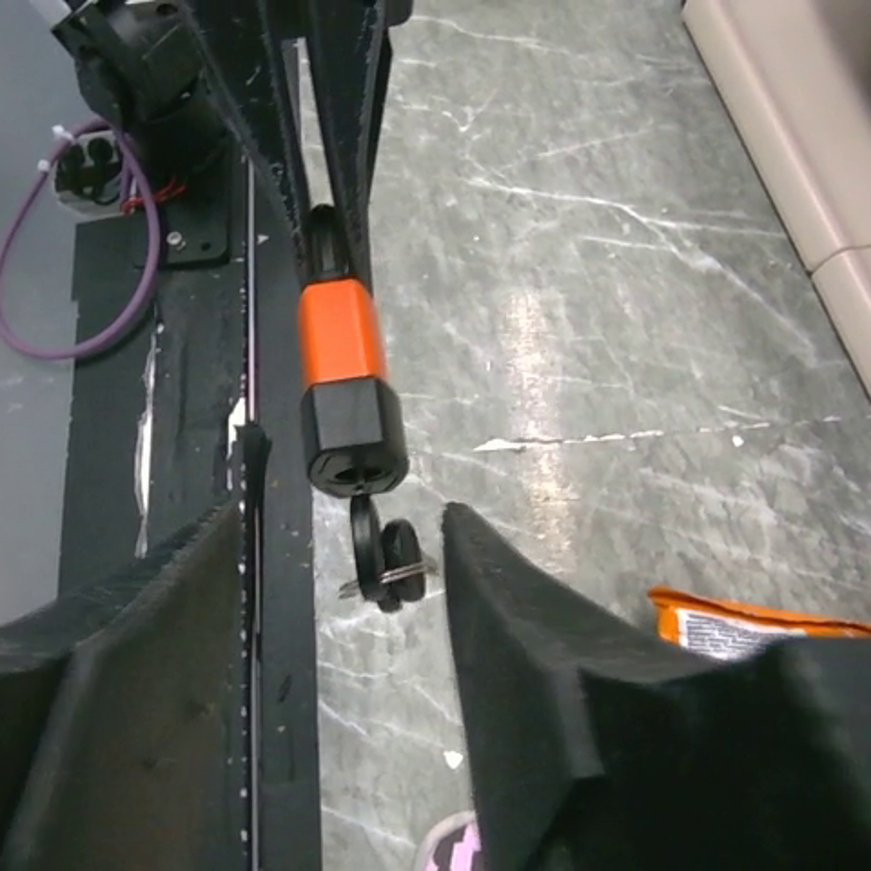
Measure the sideways offset of the orange snack bag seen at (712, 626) from the jaws. Roughly is fine. Spell it out. Answer: seven inches to the right
The orange snack bag is how far from the camera? Roughly is fine. Spell it out. Answer: fourteen inches
